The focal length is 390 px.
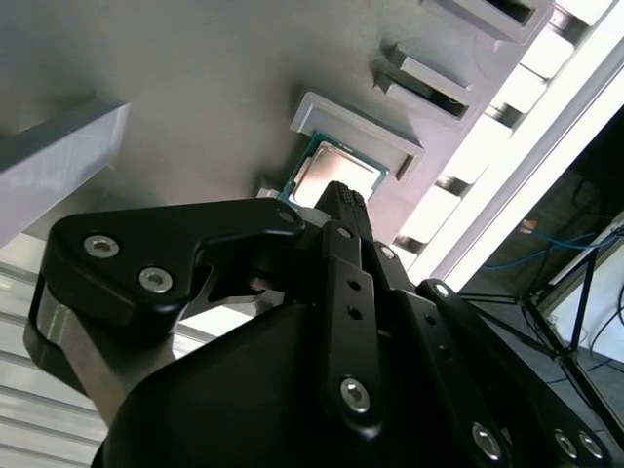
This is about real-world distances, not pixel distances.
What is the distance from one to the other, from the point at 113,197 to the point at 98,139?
0.041 meters

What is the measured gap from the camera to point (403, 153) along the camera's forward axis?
0.169 meters

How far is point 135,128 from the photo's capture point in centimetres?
17.4

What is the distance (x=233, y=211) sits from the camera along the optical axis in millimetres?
107

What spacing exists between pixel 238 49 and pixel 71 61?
0.071 m

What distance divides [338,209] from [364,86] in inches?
2.29

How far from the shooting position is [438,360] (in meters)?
0.080

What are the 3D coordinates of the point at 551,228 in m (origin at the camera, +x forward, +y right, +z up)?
(1.184, 0.744, 0.010)

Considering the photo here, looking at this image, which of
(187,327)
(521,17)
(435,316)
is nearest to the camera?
(435,316)

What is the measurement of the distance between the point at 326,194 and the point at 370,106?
44 mm

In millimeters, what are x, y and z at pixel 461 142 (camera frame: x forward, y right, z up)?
(176, 69, 41)

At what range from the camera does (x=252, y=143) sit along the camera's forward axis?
0.581 feet

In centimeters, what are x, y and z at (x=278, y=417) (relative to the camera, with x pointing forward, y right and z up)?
(6.2, -0.5, -3.0)

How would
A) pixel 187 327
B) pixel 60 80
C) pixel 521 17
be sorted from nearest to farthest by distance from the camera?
1. pixel 521 17
2. pixel 60 80
3. pixel 187 327

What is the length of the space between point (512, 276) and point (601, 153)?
0.466m

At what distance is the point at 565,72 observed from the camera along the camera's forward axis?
16.7 centimetres

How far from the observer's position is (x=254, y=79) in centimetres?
16.3

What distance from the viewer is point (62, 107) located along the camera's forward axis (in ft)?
0.555

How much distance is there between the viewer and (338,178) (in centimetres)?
17.1

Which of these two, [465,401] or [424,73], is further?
[424,73]

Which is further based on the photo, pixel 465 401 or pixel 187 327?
pixel 187 327

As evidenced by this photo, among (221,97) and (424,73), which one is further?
(221,97)

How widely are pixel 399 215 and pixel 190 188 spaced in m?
0.105
